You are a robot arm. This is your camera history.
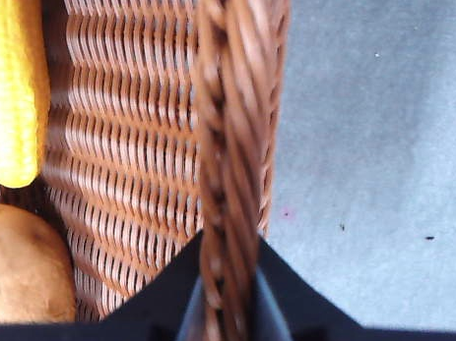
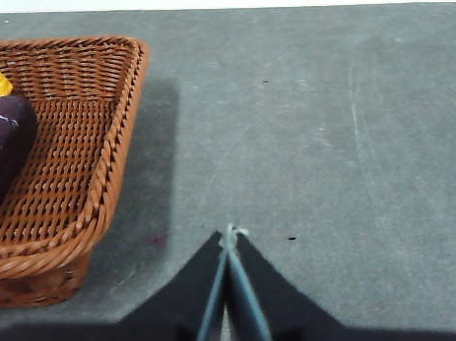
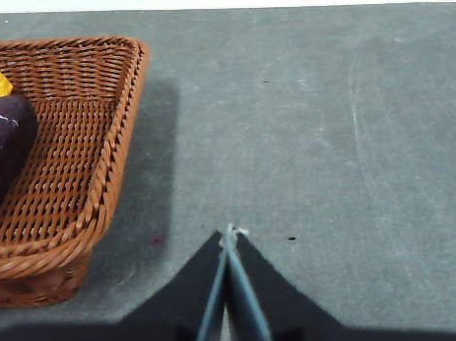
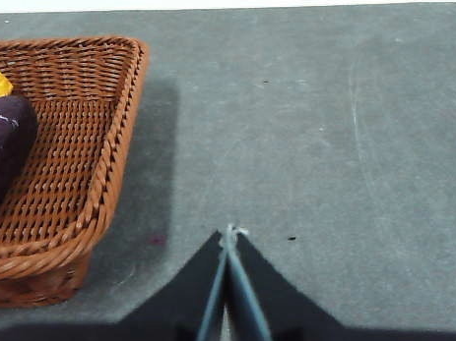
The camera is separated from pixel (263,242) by 29 cm.
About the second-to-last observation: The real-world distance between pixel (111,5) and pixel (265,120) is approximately 42 cm.
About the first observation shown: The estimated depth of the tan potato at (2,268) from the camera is 21 cm.
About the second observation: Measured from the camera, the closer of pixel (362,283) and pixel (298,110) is pixel (362,283).
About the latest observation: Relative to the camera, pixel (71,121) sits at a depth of 40 cm.
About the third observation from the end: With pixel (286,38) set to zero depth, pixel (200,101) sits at -14 cm.
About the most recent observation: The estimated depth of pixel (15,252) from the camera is 20 cm.
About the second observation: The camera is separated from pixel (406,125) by 41 cm.
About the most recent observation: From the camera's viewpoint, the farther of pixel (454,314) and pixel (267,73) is pixel (267,73).
